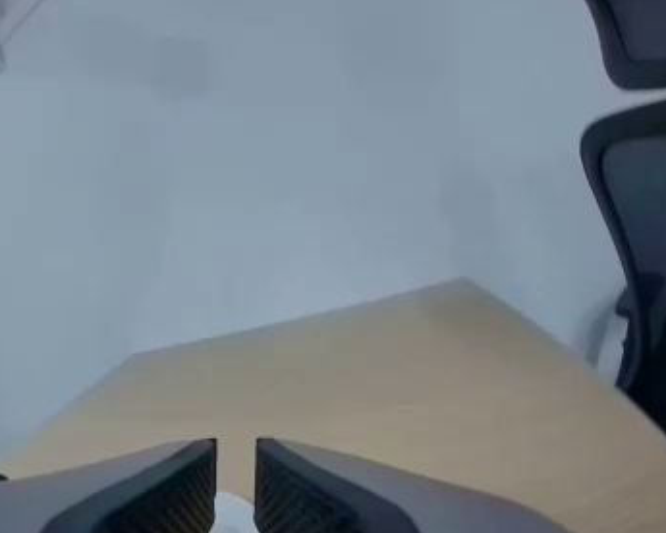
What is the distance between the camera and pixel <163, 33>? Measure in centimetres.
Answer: About 59.6 centimetres from the camera.
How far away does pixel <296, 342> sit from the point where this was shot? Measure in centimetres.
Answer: Around 58.4 centimetres.
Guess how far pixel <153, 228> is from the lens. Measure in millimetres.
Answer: I'd say 685 millimetres.
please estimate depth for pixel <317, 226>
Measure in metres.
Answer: 0.690 metres or so.
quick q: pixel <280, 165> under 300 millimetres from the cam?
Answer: Nope
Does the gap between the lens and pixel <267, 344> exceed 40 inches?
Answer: Nope
